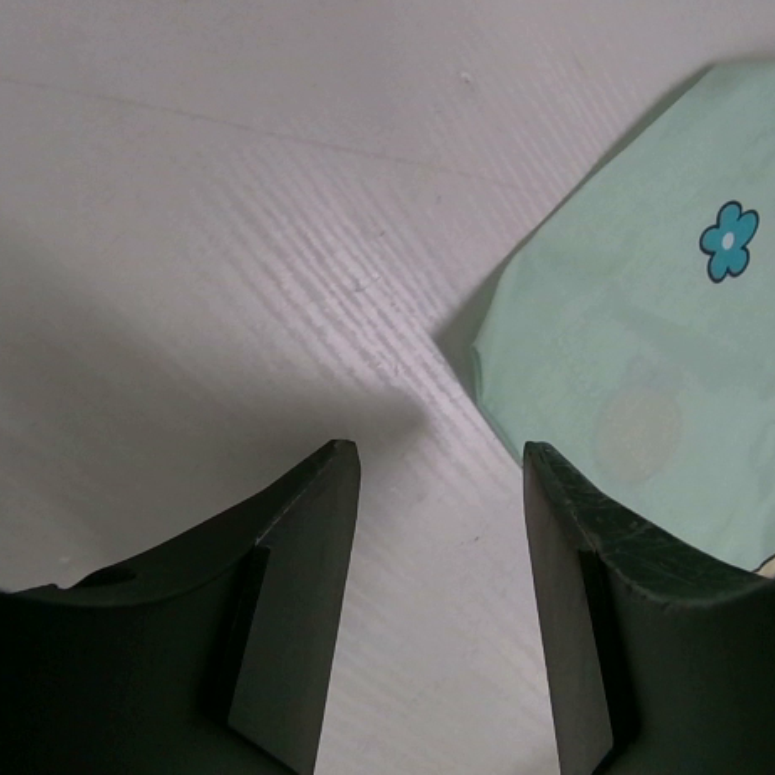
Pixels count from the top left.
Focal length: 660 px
The arm's lateral step to align the jaws with the mint-green bear-print placemat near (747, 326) is 10.4 cm right.
Moving straight along its axis, the tool tip reaches the level of the mint-green bear-print placemat after 7.4 cm.
